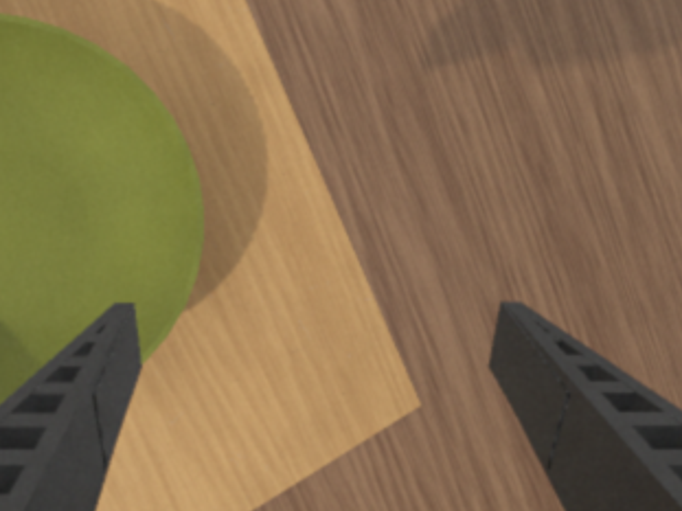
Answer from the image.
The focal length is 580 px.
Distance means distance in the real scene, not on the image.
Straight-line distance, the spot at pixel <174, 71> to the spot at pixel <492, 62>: 204 millimeters.
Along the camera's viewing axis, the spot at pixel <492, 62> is 384 millimeters out.
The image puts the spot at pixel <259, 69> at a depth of 319 millimeters.
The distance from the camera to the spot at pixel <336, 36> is 339 millimeters.
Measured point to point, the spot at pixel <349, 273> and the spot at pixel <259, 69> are 127 millimeters apart.
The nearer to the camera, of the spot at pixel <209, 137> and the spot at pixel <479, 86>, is the spot at pixel <209, 137>.
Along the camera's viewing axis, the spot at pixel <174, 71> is 298 millimeters out.
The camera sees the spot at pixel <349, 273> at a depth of 340 millimeters.
